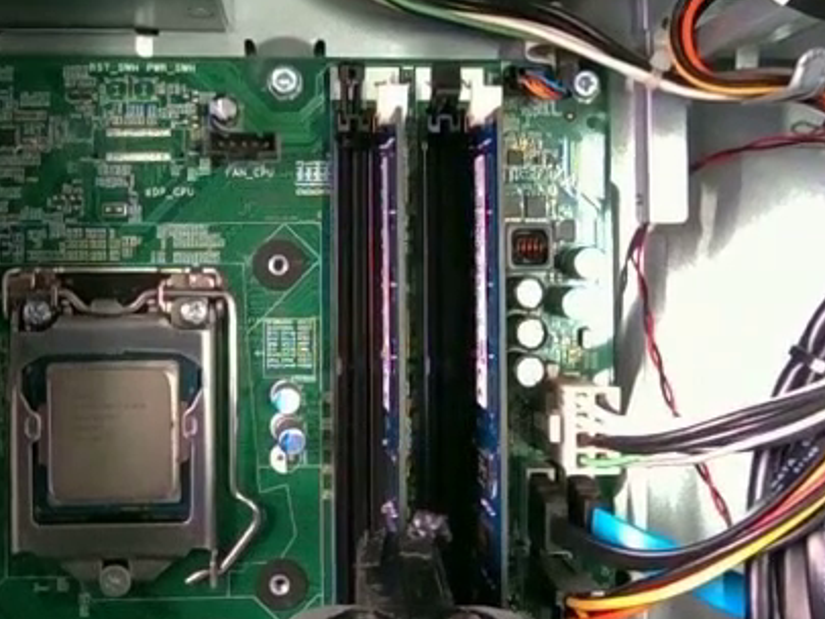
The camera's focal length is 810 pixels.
If you guide a person facing the camera toward the square silver processor by clock directions, with 12 straight ahead, is it closer to 3 o'clock or 9 o'clock? Return JSON.
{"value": "3 o'clock"}
Ignoring the half of the frame that the square silver processor is in, which half remains to look at, left or right? Return JSON.
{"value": "right"}
